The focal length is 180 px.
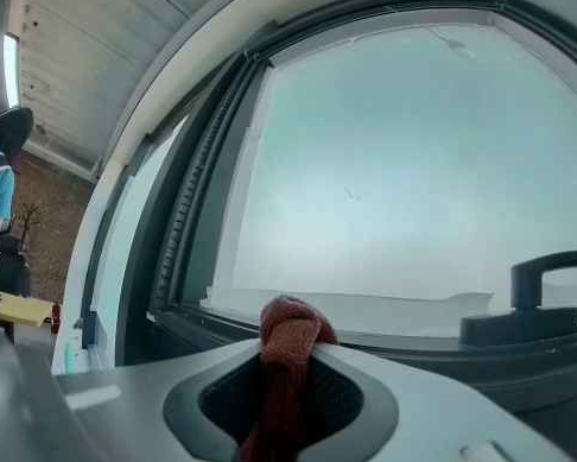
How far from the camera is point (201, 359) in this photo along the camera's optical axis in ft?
0.202

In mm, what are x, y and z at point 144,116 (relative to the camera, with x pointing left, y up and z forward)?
(1399, 1172, 1361)

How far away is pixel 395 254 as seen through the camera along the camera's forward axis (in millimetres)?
162

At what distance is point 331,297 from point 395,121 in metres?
0.256

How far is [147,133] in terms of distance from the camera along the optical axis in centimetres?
156.7

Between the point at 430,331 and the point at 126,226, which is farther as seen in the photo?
the point at 126,226

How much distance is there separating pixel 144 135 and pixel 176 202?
2183mm

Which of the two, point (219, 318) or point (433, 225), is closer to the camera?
point (433, 225)

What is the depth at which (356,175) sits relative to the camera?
22.0 cm

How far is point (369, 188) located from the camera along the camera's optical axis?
20.4 centimetres

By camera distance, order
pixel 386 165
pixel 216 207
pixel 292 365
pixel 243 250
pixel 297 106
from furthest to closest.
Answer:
pixel 297 106 → pixel 216 207 → pixel 243 250 → pixel 386 165 → pixel 292 365

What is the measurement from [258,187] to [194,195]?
0.360ft

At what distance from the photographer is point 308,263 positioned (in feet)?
0.681

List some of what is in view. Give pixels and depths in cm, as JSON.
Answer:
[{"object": "cloth", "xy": [285, 355], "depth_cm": 7.3}, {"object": "frame rail", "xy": [419, 343], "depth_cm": 10.2}]

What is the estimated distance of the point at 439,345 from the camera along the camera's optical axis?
0.092 metres

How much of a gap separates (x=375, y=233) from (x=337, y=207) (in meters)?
0.057

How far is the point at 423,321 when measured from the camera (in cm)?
12.3

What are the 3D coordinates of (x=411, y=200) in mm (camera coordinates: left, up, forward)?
(-132, 36, 173)
